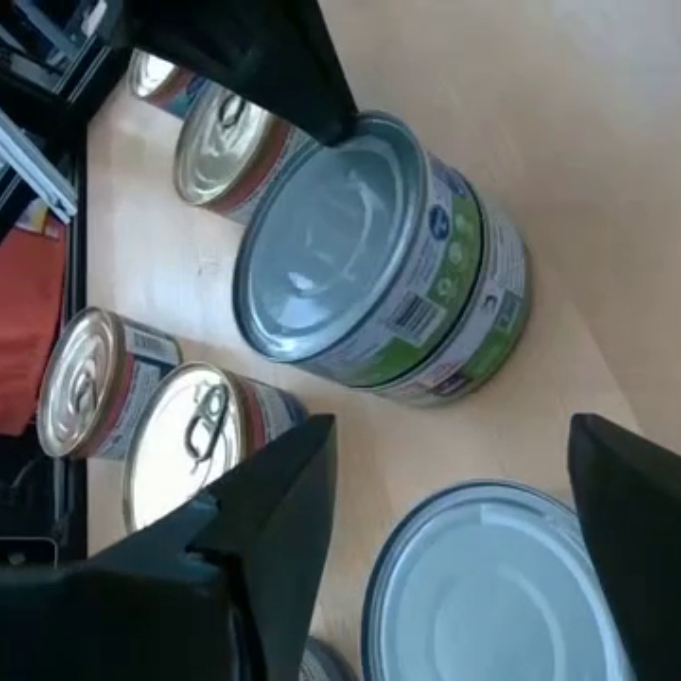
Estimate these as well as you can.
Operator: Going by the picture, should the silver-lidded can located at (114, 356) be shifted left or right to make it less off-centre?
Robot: right
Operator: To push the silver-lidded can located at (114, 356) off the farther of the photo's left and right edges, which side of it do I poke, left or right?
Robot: left
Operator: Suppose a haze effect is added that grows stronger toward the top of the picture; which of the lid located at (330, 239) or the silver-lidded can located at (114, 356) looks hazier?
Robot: the lid
